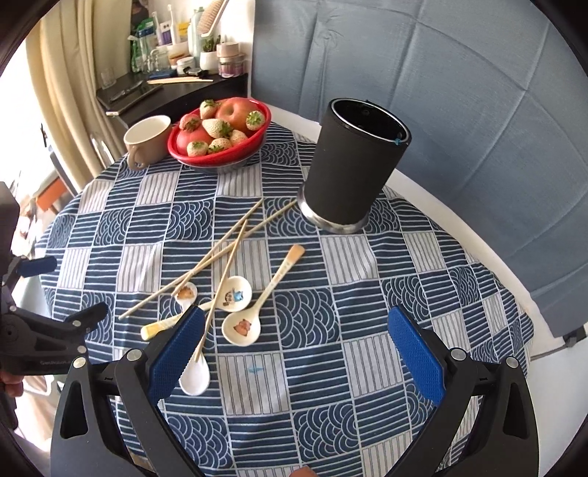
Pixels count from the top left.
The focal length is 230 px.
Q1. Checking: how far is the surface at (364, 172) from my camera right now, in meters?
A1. About 0.236 meters from the camera.

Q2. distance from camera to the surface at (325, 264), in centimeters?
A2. Around 30.0 centimeters.

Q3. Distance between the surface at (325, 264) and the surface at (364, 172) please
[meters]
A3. Best guess: 0.131 meters.

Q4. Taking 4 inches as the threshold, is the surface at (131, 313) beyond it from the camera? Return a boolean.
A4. True

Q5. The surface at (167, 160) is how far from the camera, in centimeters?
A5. Looks like 36.6 centimeters.

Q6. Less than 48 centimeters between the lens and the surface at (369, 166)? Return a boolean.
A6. True

